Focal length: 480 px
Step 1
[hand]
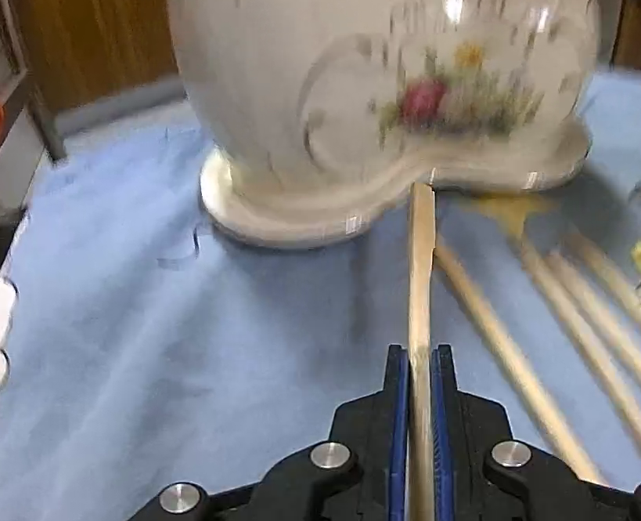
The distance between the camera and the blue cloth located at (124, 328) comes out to 17.6cm.
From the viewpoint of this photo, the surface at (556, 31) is 14.2cm away.
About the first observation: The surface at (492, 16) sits 14.2cm from the camera.
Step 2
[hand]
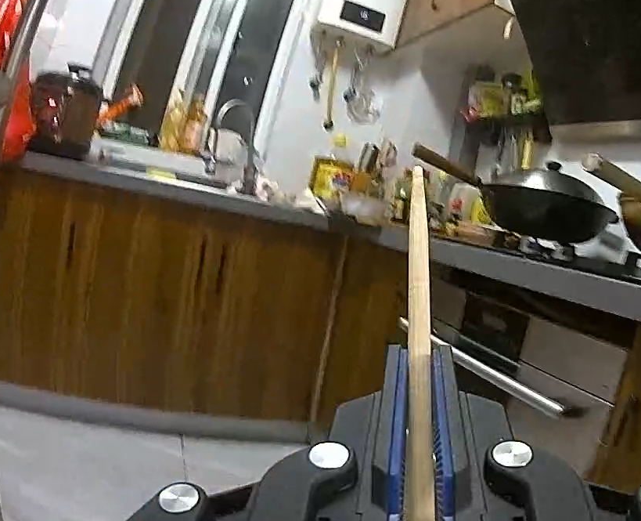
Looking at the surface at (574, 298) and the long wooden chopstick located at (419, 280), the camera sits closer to the long wooden chopstick located at (419, 280).
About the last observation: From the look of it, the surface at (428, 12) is 163.7cm from the camera.
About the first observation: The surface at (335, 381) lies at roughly 15.4cm from the camera.
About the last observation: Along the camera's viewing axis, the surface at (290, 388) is 153.5cm out.
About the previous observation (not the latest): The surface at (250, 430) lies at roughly 14.5cm from the camera.
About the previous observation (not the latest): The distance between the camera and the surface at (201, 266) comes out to 19.6cm.
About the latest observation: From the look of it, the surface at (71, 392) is 132.4cm from the camera.
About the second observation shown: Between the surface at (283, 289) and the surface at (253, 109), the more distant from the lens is the surface at (253, 109).
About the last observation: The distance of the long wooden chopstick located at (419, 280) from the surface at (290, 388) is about 145.6cm.
